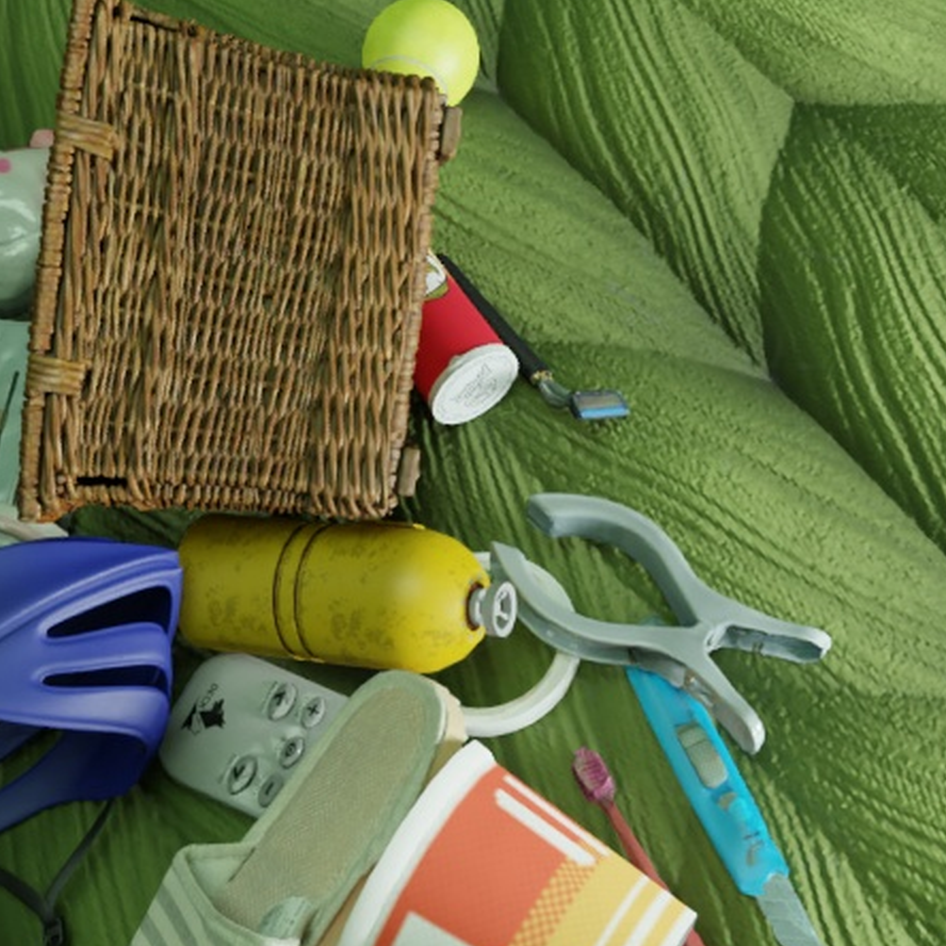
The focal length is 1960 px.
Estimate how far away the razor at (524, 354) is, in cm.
103.7
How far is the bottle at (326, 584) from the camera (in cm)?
94.9
